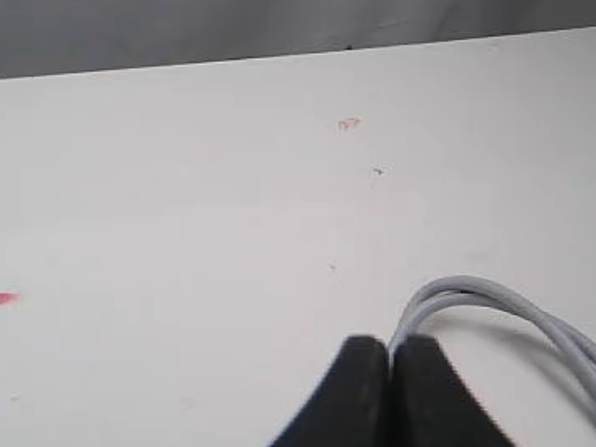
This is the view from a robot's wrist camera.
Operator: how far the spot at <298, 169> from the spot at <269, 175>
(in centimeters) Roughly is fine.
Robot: approximately 2 cm
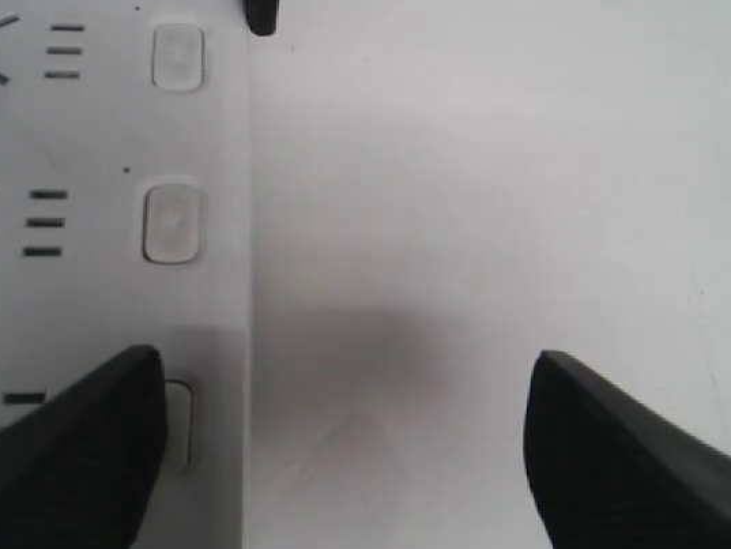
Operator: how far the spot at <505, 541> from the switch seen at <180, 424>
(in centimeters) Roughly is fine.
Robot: approximately 8 cm
